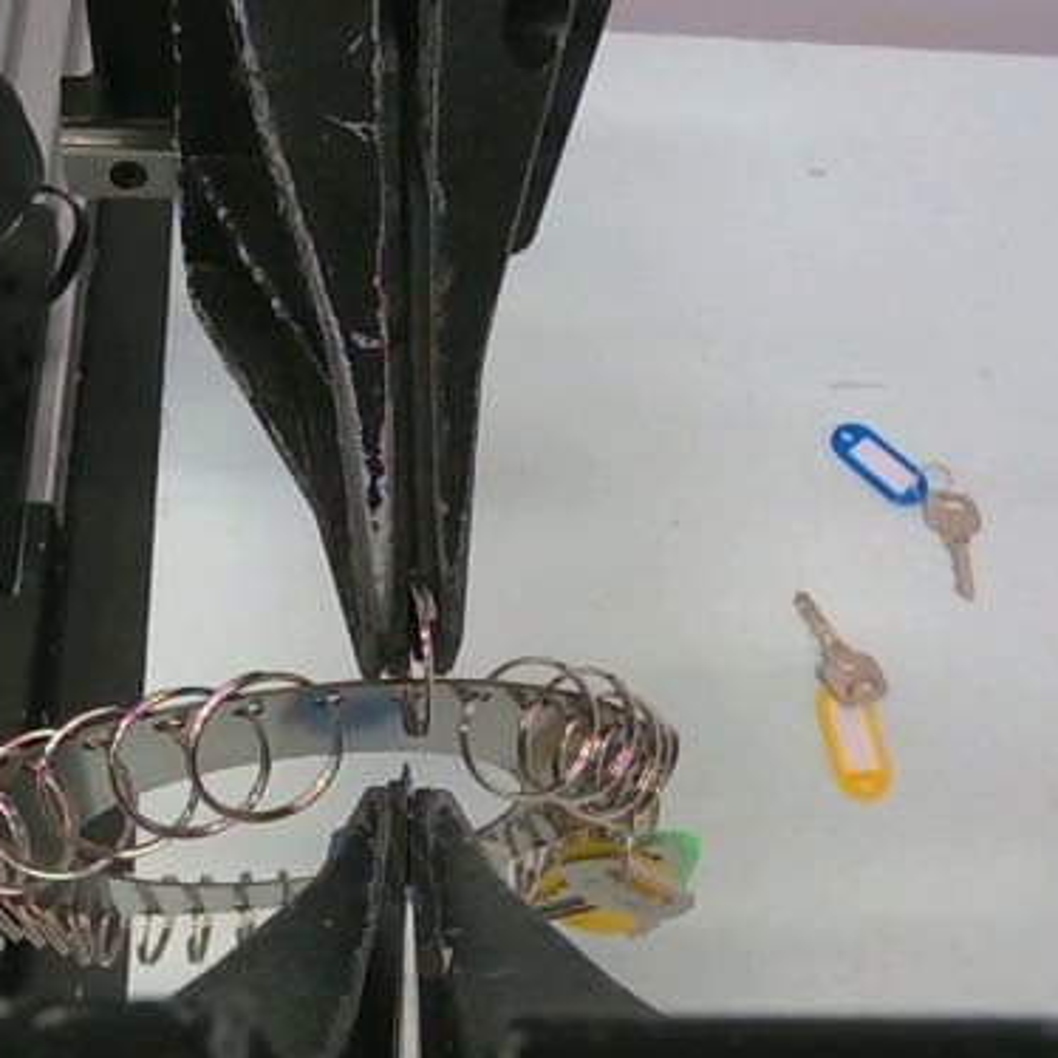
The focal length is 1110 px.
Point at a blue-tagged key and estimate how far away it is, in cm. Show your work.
Location: (855, 445)
Endpoints: (836, 428), (921, 498)
Apparent size = √((921 − 836)² + (498 − 428)²) = 110 px
True size ≈ 4.8 cm
Distance = focal length × true size ÷ apparent size = 1110 × 4.8 ÷ 110 = 48.4 cm
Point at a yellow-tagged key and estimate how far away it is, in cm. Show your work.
Location: (850, 728)
Endpoints: (845, 707), (869, 798)
Apparent size = √((869 − 845)² + (798 − 707)²) = 94 px
True size ≈ 3.6 cm
Distance = focal length × true size ÷ apparent size = 1110 × 3.6 ÷ 94 = 42.5 cm
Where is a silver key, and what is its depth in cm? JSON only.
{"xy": [850, 671], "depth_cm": 43.9}
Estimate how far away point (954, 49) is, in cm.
65.6
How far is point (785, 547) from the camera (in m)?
0.46
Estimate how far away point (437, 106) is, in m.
0.13
